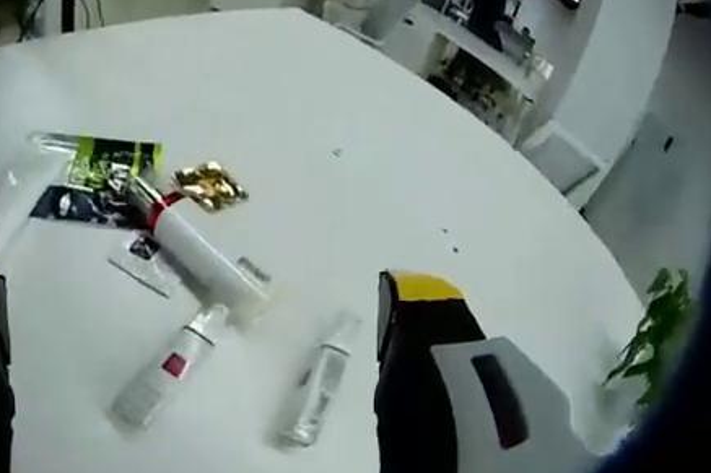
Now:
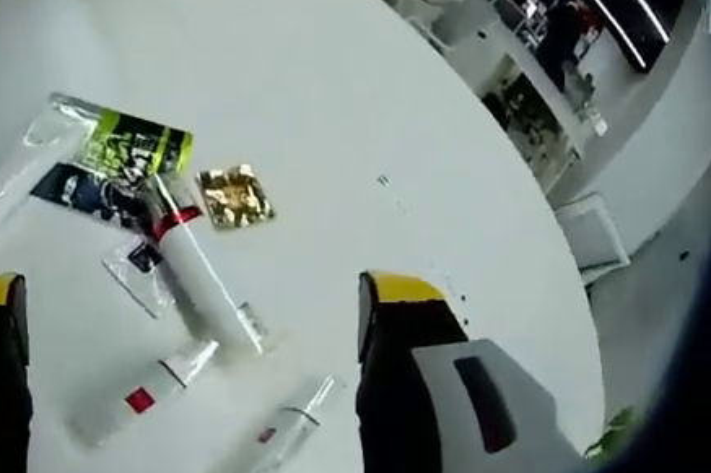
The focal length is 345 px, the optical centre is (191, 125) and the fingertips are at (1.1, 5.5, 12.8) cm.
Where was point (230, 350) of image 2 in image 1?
[239, 307]
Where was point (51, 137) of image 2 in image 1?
[37, 167]
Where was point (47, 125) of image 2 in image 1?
[31, 159]
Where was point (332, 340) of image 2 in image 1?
[336, 282]
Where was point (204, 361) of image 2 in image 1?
[220, 321]
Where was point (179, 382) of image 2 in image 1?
[207, 341]
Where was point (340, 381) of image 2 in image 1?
[354, 316]
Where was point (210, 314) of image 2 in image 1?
[215, 281]
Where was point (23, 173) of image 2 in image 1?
[20, 198]
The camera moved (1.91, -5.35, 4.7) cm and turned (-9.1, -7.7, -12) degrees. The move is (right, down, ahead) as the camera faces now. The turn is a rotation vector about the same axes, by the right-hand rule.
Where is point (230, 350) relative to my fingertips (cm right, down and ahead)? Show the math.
Same point in image 1: (239, 307)
Lens distortion: too large to triangulate
Depth ≈ 20.8 cm
Right of the camera ≈ 2.7 cm
Down from the camera ≈ 16.2 cm
From the fingertips = (right, down, depth) − fingertips = (2.7, 16.2, 20.8) − (1.1, 5.5, 12.8) = (1.6, 10.7, 8.0) cm
Would closing now pinch that exact spot? no
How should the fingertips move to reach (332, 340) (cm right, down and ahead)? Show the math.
Same point in image 1: (336, 282)
Lens distortion: too large to triangulate
Depth ≈ 24.8 cm
Right of the camera ≈ 12.7 cm
Down from the camera ≈ 19.5 cm
From the fingertips = (right, down, depth) − fingertips = (12.7, 19.5, 24.8) − (1.1, 5.5, 12.8) = (11.6, 14.0, 12.0) cm
Would closing now pinch that exact spot? no
